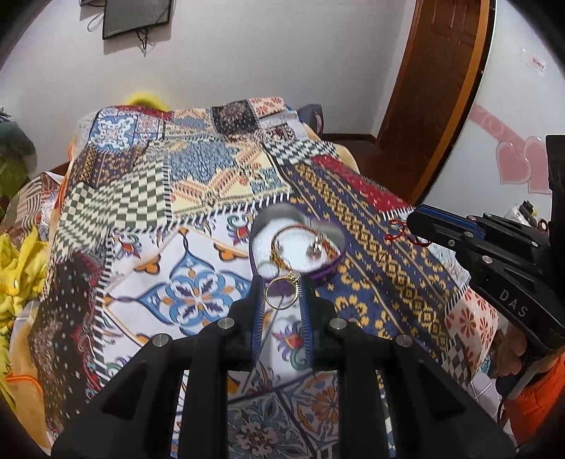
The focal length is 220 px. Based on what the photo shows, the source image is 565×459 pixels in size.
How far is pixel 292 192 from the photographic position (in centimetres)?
30.7

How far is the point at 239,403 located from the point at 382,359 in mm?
113

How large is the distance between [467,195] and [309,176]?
1013 millimetres

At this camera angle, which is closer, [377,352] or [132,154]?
[377,352]

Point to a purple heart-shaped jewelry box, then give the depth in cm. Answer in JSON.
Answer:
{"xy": [326, 272], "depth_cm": 19.3}

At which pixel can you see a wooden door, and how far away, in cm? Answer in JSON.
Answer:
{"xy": [434, 88], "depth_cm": 117.5}

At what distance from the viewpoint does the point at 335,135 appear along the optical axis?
186.9cm

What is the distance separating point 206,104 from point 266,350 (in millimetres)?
1442

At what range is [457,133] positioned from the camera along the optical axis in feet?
2.529

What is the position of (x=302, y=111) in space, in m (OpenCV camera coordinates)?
(0.134, -0.812, 1.368)

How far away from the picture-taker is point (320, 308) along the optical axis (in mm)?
90

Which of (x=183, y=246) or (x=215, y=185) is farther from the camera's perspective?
(x=215, y=185)

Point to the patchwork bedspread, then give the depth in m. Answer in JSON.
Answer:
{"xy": [197, 198], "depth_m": 0.276}

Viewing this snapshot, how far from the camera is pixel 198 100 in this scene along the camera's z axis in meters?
1.134

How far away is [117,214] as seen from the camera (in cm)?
22.4

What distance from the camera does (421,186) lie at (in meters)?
1.067

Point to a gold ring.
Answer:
[282,293]

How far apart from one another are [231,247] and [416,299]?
217 millimetres

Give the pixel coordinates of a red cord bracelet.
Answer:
[282,235]

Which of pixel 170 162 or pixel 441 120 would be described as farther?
pixel 441 120

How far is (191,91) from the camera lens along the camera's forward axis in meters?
1.069

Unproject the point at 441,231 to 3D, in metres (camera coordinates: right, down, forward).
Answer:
(0.104, 0.002, 0.116)
